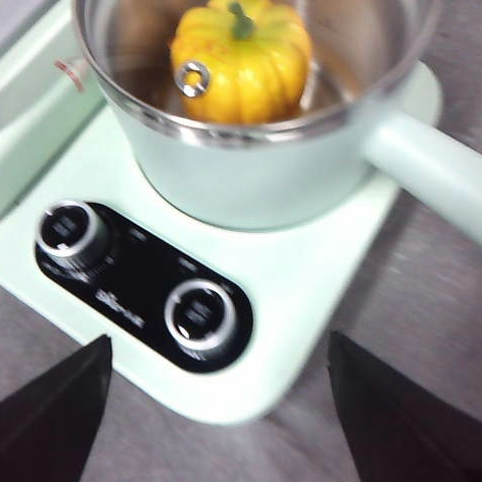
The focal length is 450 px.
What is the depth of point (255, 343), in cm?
22.5
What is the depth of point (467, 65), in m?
0.35
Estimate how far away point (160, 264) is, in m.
0.25
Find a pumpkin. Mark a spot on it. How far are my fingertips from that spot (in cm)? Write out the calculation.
Where the fingertips would meet: at (222, 348), depth ≈ 12.3 cm
Pumpkin: at (242, 61), depth ≈ 22.6 cm
Forward = object depth - fingertip depth = 22.6 - 12.3 = 10.3 cm
Right of the fingertips ≈ 1.1 cm
Down from the fingertips ≈ -11.8 cm
Distance = √(forward² + right² + down²) = √(10.3² + 1.1² + (-11.8)²) = 15.7 cm
